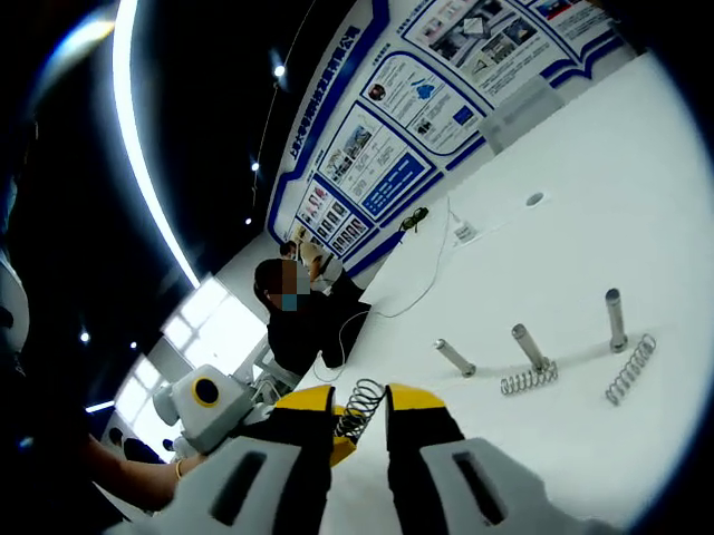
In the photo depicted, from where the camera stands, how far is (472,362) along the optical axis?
8.91 inches

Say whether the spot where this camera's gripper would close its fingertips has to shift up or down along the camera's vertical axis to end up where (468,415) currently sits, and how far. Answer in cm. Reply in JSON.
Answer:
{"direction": "down", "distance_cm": 7.0}

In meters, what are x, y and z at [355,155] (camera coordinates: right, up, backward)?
(-0.065, 1.362, -2.412)

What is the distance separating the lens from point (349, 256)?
12.817ft

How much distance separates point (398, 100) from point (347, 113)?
1.972 feet

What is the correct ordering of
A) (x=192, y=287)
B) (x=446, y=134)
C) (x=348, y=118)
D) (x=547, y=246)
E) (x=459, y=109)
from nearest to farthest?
(x=547, y=246), (x=459, y=109), (x=446, y=134), (x=348, y=118), (x=192, y=287)

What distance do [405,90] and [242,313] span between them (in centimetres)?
448.9

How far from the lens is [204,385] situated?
151mm

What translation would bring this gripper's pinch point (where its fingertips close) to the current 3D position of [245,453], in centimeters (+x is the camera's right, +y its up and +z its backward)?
(-3.5, 1.4, 8.2)

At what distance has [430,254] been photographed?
1.990 ft

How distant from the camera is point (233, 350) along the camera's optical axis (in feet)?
12.838

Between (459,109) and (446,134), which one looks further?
(446,134)

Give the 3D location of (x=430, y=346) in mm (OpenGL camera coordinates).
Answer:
(100, -102, -319)

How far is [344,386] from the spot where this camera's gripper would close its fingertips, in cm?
35.4

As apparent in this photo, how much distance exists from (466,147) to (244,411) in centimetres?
227.9

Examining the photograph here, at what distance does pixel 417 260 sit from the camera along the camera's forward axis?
66.3 cm

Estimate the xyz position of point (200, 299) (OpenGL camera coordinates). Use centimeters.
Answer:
(-318.8, -47.0, -385.3)

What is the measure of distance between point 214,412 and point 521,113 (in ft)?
3.815

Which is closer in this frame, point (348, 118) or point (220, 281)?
point (348, 118)

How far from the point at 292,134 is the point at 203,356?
4.147 metres

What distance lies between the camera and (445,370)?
252 millimetres

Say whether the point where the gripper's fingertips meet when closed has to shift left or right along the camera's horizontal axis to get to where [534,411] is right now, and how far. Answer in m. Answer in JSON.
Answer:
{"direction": "right", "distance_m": 0.131}

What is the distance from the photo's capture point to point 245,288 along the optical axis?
4347 mm

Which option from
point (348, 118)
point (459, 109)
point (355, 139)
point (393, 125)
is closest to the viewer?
point (459, 109)

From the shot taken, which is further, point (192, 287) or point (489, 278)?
point (192, 287)

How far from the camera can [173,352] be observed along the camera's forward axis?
330.1 cm

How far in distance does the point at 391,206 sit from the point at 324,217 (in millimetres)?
1211
